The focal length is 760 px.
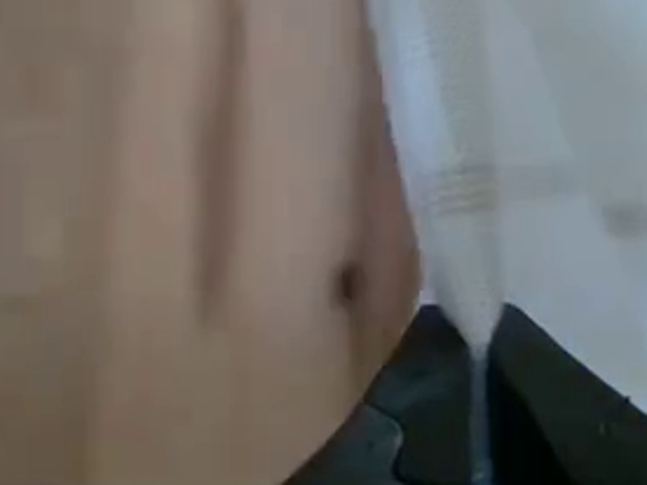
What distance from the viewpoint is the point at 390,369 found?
83 millimetres

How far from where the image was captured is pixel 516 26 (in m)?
0.170

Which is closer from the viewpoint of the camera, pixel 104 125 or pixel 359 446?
pixel 359 446

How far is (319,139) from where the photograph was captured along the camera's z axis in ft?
0.557

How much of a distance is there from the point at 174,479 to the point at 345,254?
5.7 cm

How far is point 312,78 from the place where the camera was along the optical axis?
17.2cm

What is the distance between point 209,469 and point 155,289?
3.8cm

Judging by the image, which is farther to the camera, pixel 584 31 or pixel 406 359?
pixel 584 31

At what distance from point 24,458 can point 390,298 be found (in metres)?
0.079

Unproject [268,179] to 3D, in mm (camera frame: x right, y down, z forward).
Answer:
(-12, -14, 168)

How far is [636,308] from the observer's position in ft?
0.536

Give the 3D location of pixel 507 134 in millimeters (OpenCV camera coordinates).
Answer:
(41, -24, 166)

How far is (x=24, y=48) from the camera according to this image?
0.169 meters

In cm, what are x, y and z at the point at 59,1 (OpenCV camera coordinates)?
(-5.8, -5.3, 17.2)

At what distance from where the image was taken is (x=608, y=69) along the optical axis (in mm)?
171

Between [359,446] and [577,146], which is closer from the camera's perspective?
[359,446]

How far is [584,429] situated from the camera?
68 mm

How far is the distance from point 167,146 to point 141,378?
0.049m

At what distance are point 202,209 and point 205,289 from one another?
17mm

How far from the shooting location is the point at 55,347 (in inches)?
6.22

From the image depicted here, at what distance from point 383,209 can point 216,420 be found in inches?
2.23
